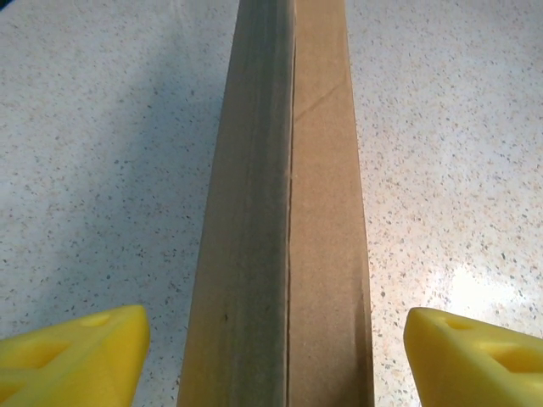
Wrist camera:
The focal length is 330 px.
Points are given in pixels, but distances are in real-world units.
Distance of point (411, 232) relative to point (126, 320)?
25 cm
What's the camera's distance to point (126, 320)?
8 cm
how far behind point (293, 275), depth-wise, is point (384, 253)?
18 cm
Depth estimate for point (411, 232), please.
28 cm
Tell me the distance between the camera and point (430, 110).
34 cm
